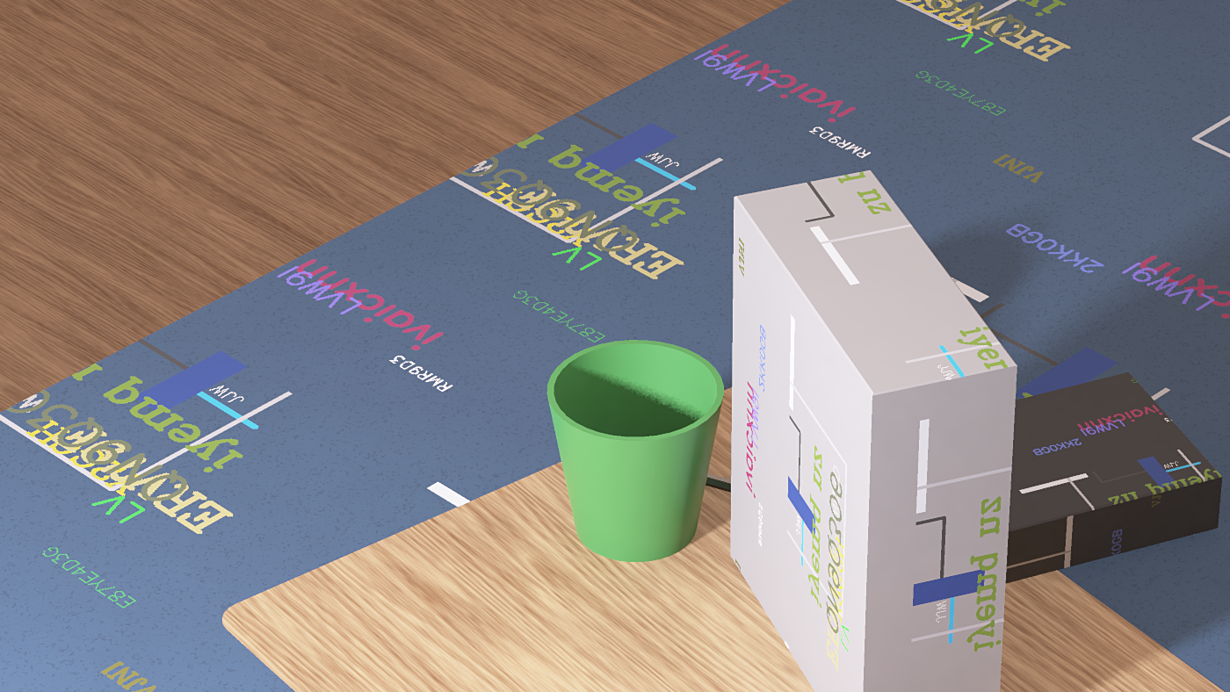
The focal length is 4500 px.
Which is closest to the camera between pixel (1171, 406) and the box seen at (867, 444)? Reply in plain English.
Between the box seen at (867, 444) and pixel (1171, 406), the nearer to the camera turns out to be the box seen at (867, 444).
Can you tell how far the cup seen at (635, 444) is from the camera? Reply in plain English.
The cup seen at (635, 444) appears at a camera distance of 1.99 m.
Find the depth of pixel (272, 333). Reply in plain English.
Pixel (272, 333) sits 2.20 m from the camera.
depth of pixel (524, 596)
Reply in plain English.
From the lens, pixel (524, 596) is about 2.02 m away.
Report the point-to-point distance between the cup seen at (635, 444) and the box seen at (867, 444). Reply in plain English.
Straight-line distance, the cup seen at (635, 444) to the box seen at (867, 444): 0.19 m.
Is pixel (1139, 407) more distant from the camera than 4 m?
No
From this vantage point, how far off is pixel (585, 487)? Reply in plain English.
From where the picture was taken, pixel (585, 487) is about 2.02 m away.
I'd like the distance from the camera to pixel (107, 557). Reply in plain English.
The estimated depth of pixel (107, 557) from the camera is 2.05 m.
